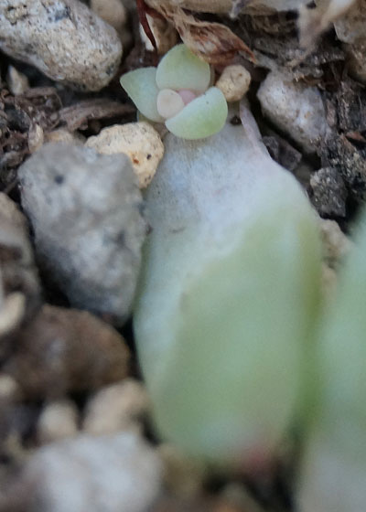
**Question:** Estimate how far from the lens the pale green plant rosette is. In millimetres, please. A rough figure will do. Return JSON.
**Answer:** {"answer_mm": 53}

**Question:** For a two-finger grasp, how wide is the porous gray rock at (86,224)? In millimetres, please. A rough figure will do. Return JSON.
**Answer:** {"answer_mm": 6}

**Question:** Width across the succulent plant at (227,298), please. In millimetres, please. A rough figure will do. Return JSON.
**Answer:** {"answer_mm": 9}

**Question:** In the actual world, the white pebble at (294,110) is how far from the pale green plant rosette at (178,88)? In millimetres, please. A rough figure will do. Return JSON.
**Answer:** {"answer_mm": 8}

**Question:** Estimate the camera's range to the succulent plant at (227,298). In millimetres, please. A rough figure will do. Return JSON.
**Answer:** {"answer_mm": 43}

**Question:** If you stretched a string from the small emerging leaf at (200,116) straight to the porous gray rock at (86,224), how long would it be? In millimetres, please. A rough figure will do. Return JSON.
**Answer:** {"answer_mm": 10}

